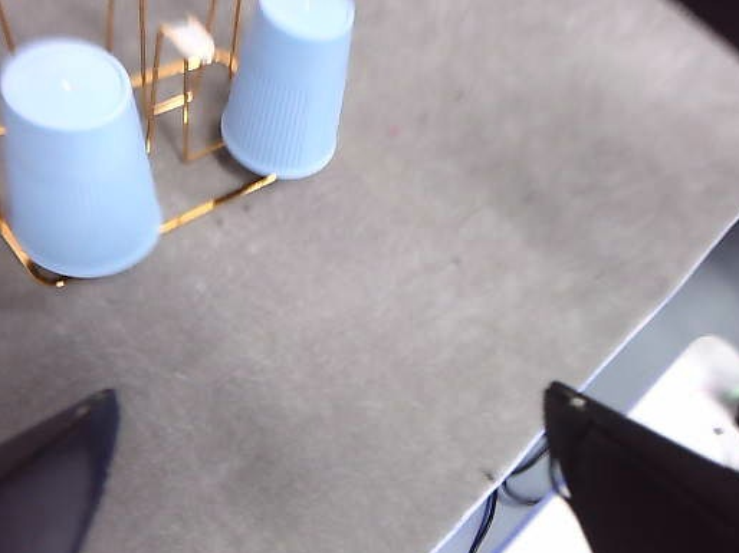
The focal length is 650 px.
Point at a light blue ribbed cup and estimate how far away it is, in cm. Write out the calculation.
Pixel: (281, 119)
Opposite edges: (239, 65), (345, 81)
Apparent size = √((345 - 239)² + (81 - 65)²) = 107 px
Actual size ≈ 6.8 cm
Depth = focal length × actual size / apparent size = 650 × 6.8 / 107 = 41.3 cm
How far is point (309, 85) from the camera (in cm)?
40.4
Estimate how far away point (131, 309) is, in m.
0.417
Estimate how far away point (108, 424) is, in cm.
12.5
